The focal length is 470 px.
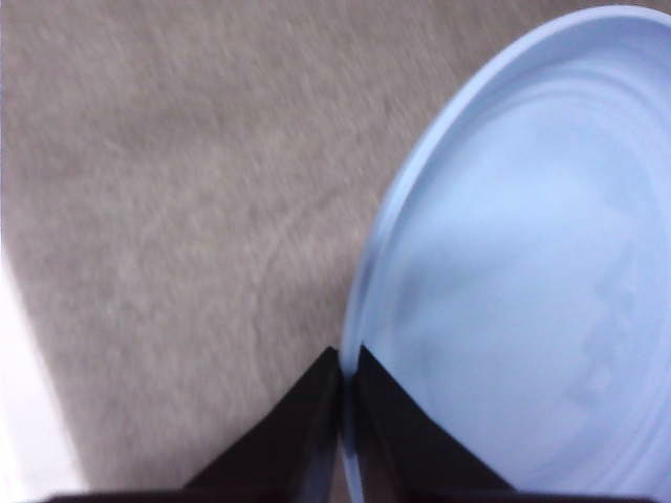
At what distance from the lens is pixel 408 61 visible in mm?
189

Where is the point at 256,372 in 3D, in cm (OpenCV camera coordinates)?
(-3.1, 4.4, 17.0)

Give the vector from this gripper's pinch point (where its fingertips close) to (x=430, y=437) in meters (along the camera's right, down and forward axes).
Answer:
(0.013, 0.002, -0.044)

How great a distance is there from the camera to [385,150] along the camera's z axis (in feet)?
0.608

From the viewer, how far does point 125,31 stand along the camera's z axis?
0.542ft

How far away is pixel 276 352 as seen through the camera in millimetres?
172

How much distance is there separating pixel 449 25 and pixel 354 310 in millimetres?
142

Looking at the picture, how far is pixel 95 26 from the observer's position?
163mm

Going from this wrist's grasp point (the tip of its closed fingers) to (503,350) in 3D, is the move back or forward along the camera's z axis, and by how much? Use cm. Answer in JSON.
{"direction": "forward", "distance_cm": 2.5}

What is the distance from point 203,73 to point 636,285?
17.0cm

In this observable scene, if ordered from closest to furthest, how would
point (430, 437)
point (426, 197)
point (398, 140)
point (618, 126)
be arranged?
point (430, 437) < point (426, 197) < point (618, 126) < point (398, 140)

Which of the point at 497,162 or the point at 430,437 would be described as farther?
the point at 497,162

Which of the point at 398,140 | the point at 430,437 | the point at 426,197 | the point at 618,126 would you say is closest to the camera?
the point at 430,437

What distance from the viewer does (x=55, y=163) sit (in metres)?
0.158

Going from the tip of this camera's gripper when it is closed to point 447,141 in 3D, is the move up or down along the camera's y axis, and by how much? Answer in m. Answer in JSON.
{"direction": "up", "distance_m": 0.058}

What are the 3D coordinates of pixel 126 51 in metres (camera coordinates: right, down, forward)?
(-0.075, -0.069, 0.165)

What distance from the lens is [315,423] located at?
83mm

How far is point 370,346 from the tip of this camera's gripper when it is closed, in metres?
0.008

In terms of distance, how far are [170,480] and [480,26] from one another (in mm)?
210

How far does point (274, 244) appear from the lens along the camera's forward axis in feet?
0.570

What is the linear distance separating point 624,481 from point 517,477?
4.9 cm

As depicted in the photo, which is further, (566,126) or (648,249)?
(648,249)

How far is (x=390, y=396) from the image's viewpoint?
0.093 metres

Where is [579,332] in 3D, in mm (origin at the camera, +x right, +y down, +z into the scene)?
(78, 28, 158)

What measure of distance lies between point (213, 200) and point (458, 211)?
8.7cm

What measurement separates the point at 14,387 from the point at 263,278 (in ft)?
0.283

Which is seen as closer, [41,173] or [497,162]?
[497,162]
